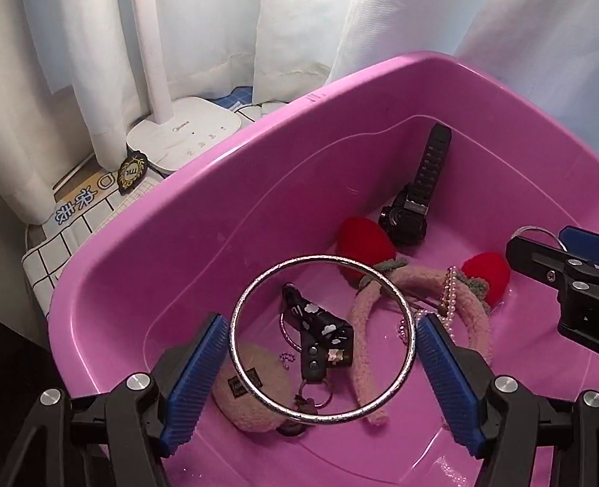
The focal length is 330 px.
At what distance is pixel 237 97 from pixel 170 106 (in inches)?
4.62

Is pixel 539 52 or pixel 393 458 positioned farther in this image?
pixel 393 458

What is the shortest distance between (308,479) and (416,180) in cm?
28.6

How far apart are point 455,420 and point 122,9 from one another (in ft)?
1.437

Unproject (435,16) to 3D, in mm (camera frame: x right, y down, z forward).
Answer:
(104, -180, 196)

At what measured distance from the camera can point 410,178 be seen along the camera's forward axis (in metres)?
0.326

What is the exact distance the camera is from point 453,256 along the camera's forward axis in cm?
32.9

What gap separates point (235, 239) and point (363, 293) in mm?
140

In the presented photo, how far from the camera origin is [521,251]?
156 mm

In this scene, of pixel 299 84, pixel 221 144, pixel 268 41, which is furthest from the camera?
pixel 299 84

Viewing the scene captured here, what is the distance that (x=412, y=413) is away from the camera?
25.3cm

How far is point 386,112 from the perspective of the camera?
24.2cm

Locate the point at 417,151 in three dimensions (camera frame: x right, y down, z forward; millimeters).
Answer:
(117, -91, 301)

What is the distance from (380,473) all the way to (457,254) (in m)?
0.239

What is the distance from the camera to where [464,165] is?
27.7cm

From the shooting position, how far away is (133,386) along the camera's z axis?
73mm

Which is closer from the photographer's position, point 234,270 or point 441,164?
point 234,270

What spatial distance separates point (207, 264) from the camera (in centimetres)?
18.2

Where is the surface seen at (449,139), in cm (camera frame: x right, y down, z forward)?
(13.7, -9.6, 26.7)

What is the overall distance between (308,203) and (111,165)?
0.983ft

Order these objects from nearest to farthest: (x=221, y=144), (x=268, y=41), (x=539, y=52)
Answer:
1. (x=221, y=144)
2. (x=539, y=52)
3. (x=268, y=41)

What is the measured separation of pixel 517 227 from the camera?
0.269 m

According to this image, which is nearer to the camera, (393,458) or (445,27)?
(445,27)
